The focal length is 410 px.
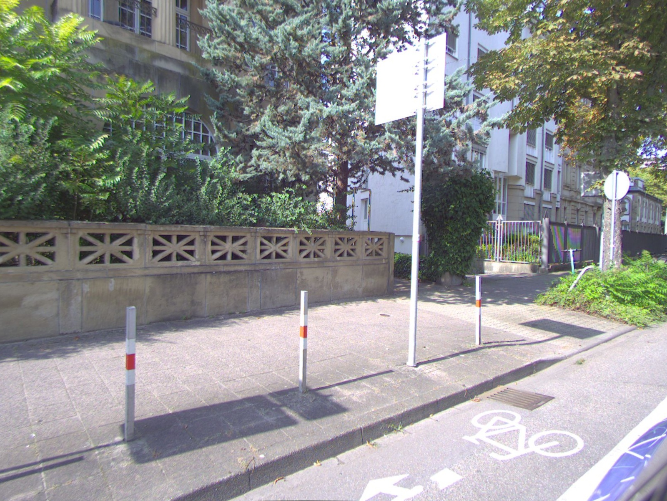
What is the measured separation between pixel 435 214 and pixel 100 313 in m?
8.77

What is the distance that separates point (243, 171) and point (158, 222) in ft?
9.99

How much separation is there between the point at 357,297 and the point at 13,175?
6.18m

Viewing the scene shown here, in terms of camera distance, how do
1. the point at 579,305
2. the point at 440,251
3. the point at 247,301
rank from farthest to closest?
the point at 440,251, the point at 579,305, the point at 247,301

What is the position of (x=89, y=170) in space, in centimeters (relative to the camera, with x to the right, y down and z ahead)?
(-345, -108, 561)

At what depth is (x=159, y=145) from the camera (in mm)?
6945

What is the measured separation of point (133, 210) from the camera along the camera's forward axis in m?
5.77

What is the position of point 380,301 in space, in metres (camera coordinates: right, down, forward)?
(0.94, 1.00, 8.53)

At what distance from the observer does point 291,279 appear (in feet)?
24.6

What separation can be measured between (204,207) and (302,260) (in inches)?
80.4

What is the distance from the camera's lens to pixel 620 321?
8.20 meters

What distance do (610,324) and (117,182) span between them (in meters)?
8.61

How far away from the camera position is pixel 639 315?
8283 mm

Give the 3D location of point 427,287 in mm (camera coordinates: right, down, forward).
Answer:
(2448, 912, 11004)

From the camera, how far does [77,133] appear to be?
5.38 metres

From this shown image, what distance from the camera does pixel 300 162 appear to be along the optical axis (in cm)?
733

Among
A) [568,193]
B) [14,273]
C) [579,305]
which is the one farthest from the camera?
[568,193]

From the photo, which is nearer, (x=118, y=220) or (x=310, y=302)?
(x=118, y=220)

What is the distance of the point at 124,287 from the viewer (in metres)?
5.43

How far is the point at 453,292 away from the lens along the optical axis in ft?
33.6

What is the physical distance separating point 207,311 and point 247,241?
1.30 metres

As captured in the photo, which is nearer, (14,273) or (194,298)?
(14,273)

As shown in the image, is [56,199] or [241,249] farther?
[241,249]
